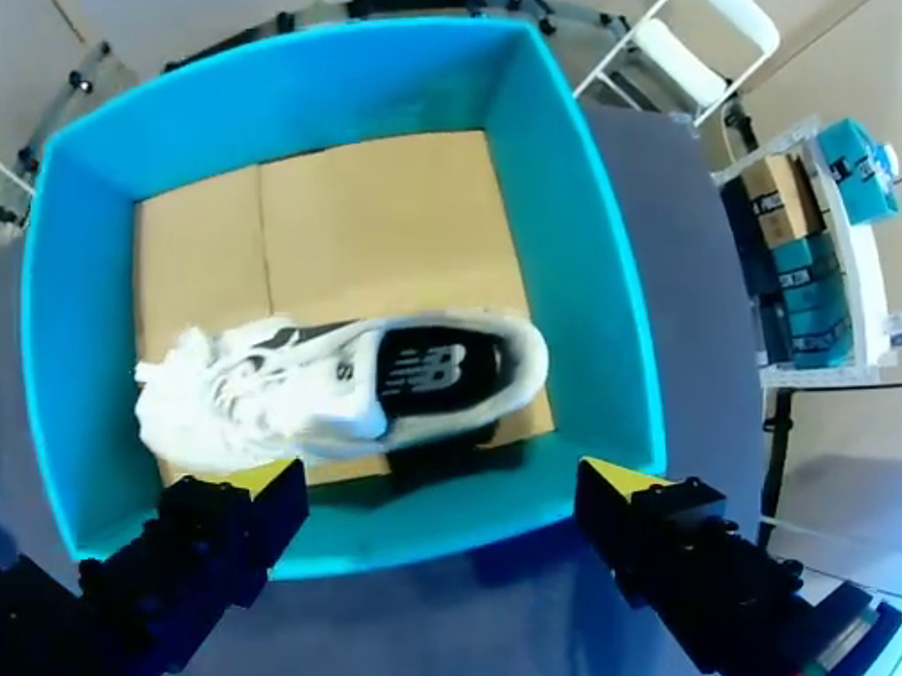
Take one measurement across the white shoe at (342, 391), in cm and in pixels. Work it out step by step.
Real size ≈ 6.8 cm
Edges: (335, 323), (350, 457)
Size in the image = √((350 - 335)² + (457 - 323)²) = 135 px
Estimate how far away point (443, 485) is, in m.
0.231
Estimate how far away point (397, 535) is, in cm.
16.6
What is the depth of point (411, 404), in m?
0.245
